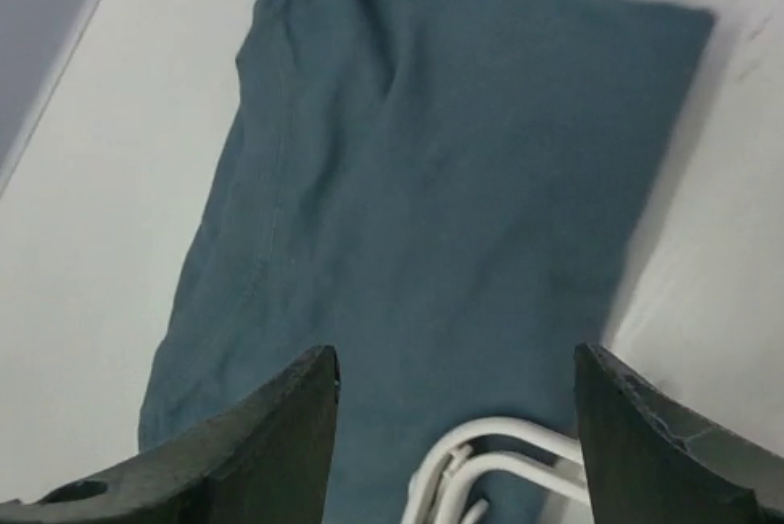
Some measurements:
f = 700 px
1. What's the remaining forward stroke to the blue-grey cloth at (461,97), in centimetres? Leave out the unit.
14.3
2. Estimate how far the blue-grey cloth sits to the left or right of the gripper tips. Give it in centimetres.
right: 0.2
